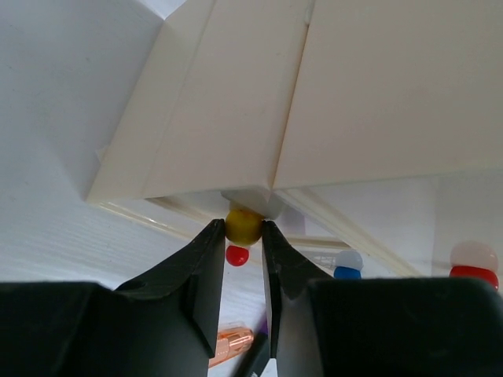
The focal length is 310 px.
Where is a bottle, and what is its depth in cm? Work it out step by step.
Pixel: (234, 339)
Edge pixels: (221, 329), (234, 356)
Span in pixels = sqrt((234 - 221)**2 + (356 - 329)**2) = 30 px
Real span ~ 2.9 cm
Depth = focal length * real span / span in pixels = 310 * 2.9 / 30 = 30.0 cm
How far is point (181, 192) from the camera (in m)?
0.125
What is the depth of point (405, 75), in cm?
7.7
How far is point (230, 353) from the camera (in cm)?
27.9
